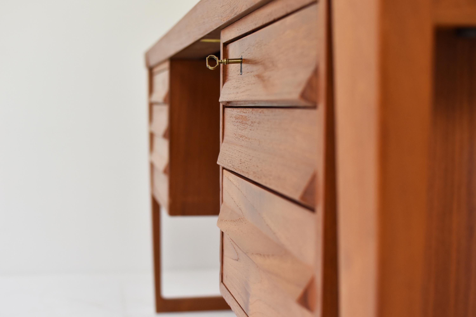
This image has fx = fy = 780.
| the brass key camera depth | 1170 mm |
